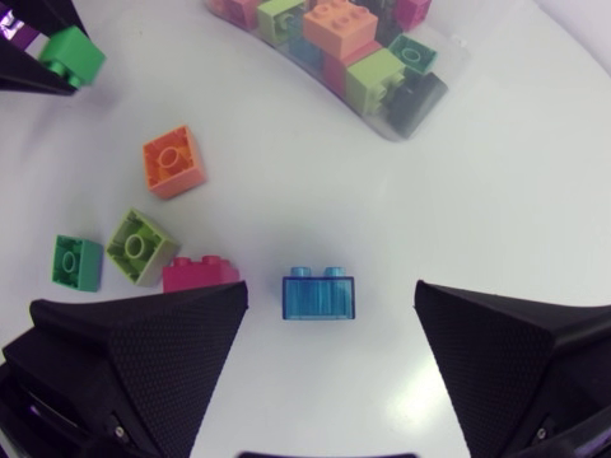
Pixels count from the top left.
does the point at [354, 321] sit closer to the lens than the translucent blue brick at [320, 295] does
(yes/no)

No

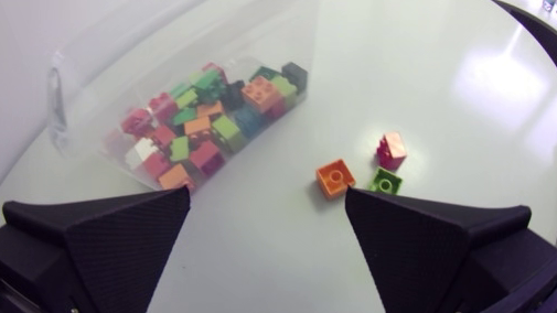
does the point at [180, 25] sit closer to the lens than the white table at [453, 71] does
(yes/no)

Yes

